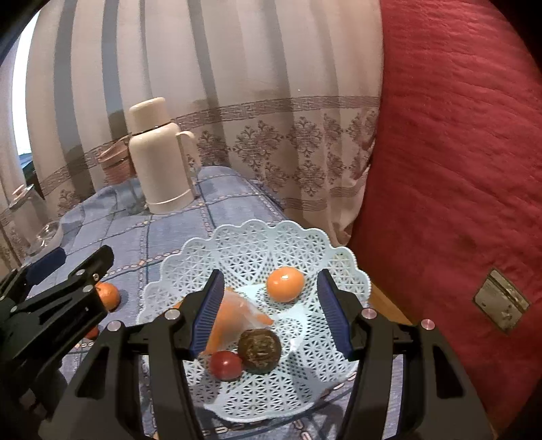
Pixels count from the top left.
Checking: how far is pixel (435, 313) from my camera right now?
Close to 618 millimetres.
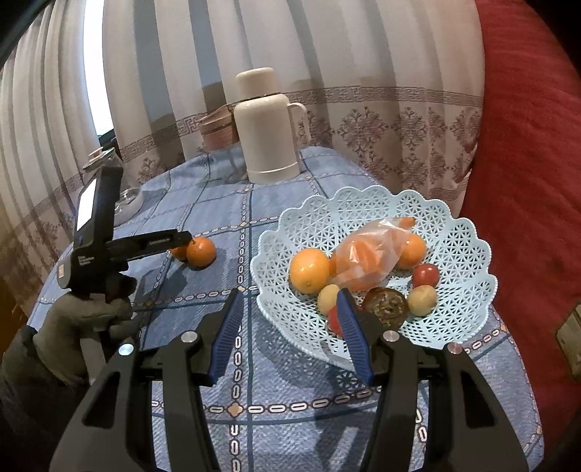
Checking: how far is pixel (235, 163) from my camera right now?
Close to 501 millimetres.
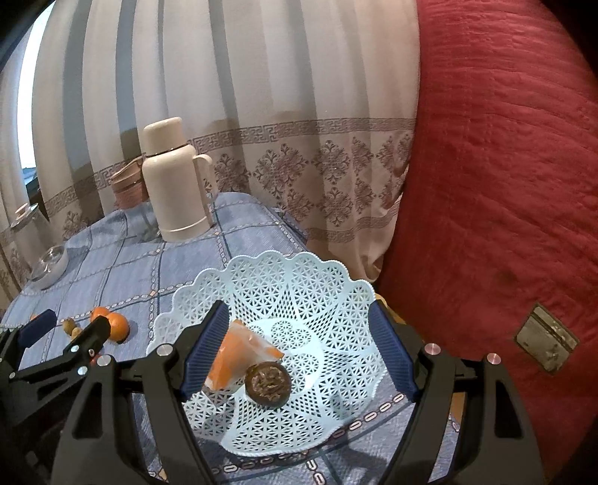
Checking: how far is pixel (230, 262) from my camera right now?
Close to 264 millimetres.
